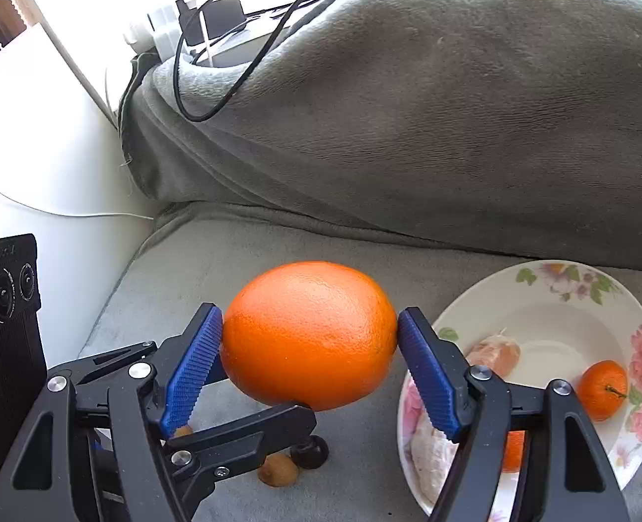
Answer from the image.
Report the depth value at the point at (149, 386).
Around 70 millimeters.
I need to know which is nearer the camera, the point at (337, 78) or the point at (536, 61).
Closer: the point at (536, 61)
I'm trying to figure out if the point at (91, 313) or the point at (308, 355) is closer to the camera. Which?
That would be the point at (308, 355).
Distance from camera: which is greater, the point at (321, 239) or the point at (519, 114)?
Probably the point at (321, 239).
